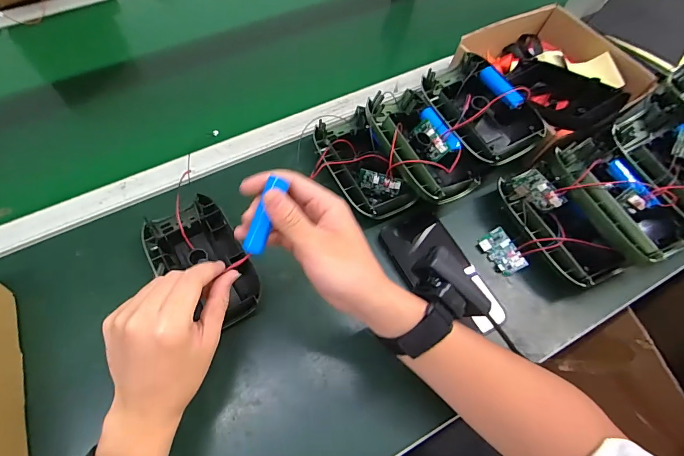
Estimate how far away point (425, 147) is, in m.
0.446
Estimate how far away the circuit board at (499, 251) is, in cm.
46.4
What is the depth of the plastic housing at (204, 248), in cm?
43.4
